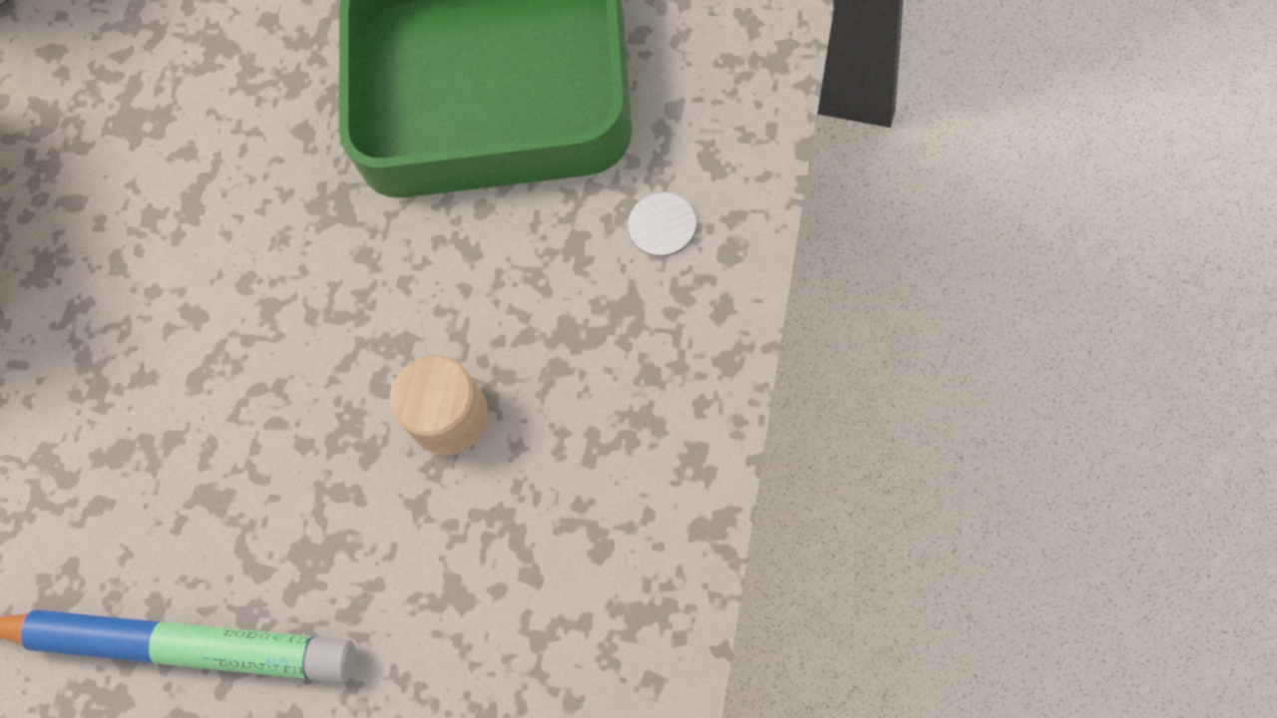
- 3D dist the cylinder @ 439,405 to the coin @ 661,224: 0.103 meters
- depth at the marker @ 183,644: 0.478 meters
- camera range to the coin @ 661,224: 0.520 meters
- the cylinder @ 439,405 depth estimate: 0.483 meters
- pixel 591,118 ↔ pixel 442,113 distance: 0.056 meters
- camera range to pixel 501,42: 0.553 meters
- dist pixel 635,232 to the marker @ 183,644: 0.204 meters
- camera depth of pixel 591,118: 0.537 meters
